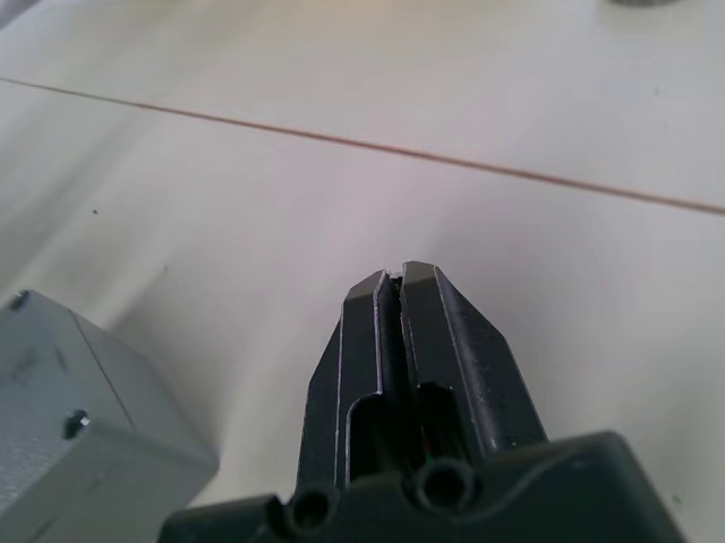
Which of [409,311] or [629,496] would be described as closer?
[629,496]

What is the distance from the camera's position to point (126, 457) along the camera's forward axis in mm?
112

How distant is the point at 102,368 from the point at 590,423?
141 mm

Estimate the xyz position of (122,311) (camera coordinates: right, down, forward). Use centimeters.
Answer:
(-11.1, 2.0, 20.3)

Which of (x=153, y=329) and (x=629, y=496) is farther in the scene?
(x=153, y=329)

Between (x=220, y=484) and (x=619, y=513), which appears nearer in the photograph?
(x=619, y=513)

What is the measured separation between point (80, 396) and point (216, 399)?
52 mm

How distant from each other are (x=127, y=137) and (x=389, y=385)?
29.4cm

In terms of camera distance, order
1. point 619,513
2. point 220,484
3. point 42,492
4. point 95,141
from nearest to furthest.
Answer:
point 619,513 → point 42,492 → point 220,484 → point 95,141

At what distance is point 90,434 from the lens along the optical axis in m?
0.103

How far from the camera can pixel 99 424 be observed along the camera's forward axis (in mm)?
105

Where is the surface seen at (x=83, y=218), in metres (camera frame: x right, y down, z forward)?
(-0.165, -0.030, 0.259)

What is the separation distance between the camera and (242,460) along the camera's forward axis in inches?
5.46

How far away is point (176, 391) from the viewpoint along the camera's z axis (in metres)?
0.165

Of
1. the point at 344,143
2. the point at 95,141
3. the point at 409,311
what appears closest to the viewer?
the point at 409,311

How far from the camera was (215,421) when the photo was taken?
15.1 cm

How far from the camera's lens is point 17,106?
0.374 m

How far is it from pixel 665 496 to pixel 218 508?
0.358 ft

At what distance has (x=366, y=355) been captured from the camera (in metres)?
0.069

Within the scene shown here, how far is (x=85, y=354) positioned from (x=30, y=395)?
23mm

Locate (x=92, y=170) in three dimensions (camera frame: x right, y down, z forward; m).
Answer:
(-0.176, -0.064, 0.284)

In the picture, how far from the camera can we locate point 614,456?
0.048 metres
